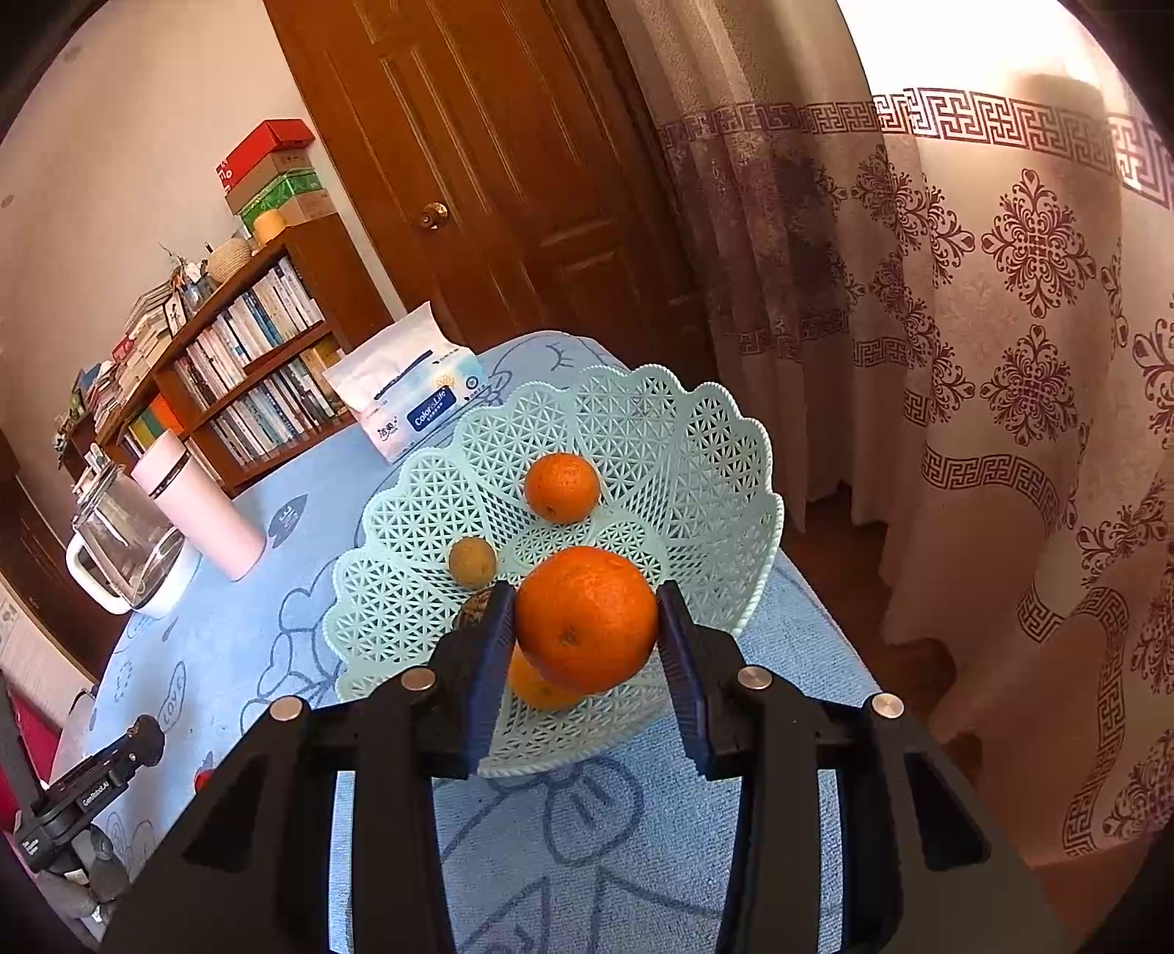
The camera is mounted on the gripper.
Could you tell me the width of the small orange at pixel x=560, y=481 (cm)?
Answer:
I'd say 4.0 cm.
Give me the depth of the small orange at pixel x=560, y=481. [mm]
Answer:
Looks like 229 mm.
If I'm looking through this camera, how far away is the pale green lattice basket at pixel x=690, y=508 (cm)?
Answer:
21.4 cm or so.
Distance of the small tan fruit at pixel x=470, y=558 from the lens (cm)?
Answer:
Around 22.9 cm.
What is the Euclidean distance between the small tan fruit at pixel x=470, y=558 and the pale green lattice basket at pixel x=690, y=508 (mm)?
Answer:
About 115 mm apart.
